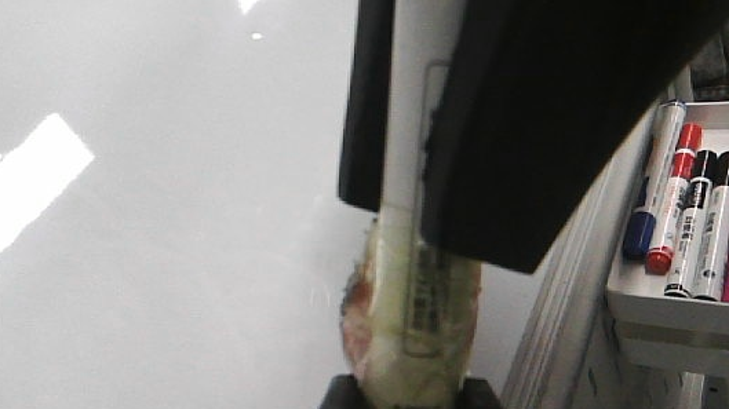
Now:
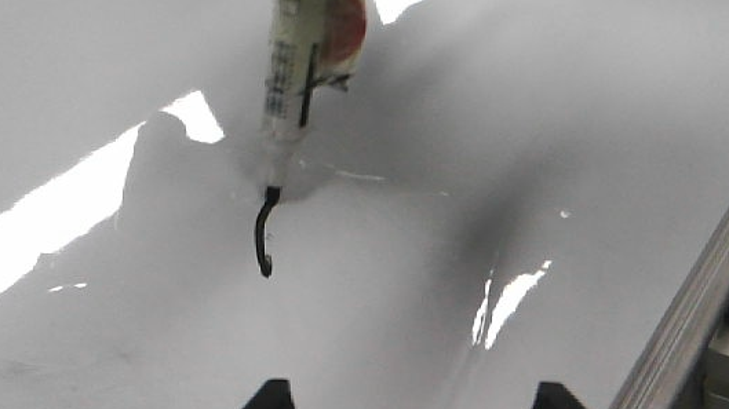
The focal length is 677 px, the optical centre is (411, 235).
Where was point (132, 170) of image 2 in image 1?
out of view
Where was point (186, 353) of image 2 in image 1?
out of view
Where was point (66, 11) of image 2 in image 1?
out of view
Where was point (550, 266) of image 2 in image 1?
hidden
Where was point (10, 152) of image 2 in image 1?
out of view
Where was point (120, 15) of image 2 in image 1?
out of view
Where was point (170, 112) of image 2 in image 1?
out of view
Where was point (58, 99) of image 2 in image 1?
out of view
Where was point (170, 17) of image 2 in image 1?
out of view
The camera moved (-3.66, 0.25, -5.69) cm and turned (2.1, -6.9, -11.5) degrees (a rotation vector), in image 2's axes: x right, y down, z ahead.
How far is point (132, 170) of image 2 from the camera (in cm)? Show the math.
Match in image 1: out of view, so can't triangulate
Depth ≈ 22.3 cm
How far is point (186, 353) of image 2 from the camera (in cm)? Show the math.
Match in image 1: out of view, so can't triangulate
Depth ≈ 20.3 cm
